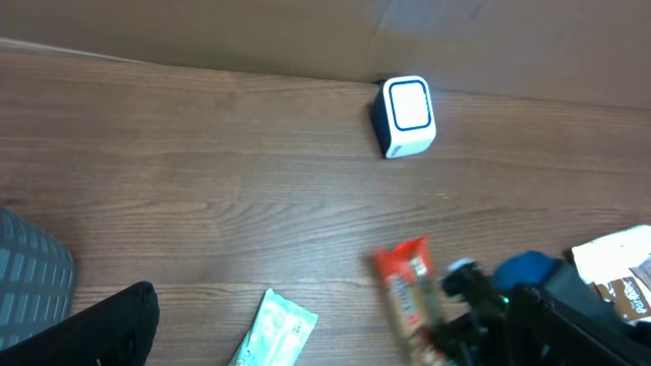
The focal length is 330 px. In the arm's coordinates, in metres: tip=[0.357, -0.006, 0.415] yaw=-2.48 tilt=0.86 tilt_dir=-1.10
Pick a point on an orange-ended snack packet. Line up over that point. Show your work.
Orange-ended snack packet: pixel (412, 289)
Going straight down, the gripper lands at: (262, 311)
Offset right in the picture ≈ 0.206 m
Offset up in the picture ≈ 0.032 m
Picture right, in the arm's axes = (cos(yaw), sin(yaw)) = (cos(-2.48), sin(-2.48)) = (-0.789, -0.614)
Picture up, in the arm's axes = (-sin(yaw), cos(yaw)) = (0.614, -0.789)
Move = offset right × picture right + offset up × picture up = 0.206 × (-0.789, -0.614) + 0.032 × (0.614, -0.789) = (-0.143, -0.152) m
Goal = tip + move = (0.357, -0.006) + (-0.143, -0.152) = (0.214, -0.158) m
Distance to move = √((-0.143)² + (-0.152)²) = 0.209 m
Lined up before moving (within 0.02 m)? 0.209 ≥ 0.02, so no
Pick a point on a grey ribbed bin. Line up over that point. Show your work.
Grey ribbed bin: pixel (37, 263)
Going straight down, the gripper lands at: (262, 311)
Offset right in the picture ≈ -0.240 m
Offset up in the picture ≈ 0.041 m
Picture right, in the arm's axes = (cos(yaw), sin(yaw)) = (cos(-2.48), sin(-2.48)) = (-0.789, -0.614)
Picture up, in the arm's axes = (-sin(yaw), cos(yaw)) = (0.614, -0.789)
Move = offset right × picture right + offset up × picture up = -0.240 × (-0.789, -0.614) + 0.041 × (0.614, -0.789) = (0.215, 0.115) m
Goal = tip + move = (0.357, -0.006) + (0.215, 0.115) = (0.572, 0.109) m
Distance to move = √(0.215² + 0.115²) = 0.244 m
Lined up before moving (within 0.02 m)? 0.244 ≥ 0.02, so no
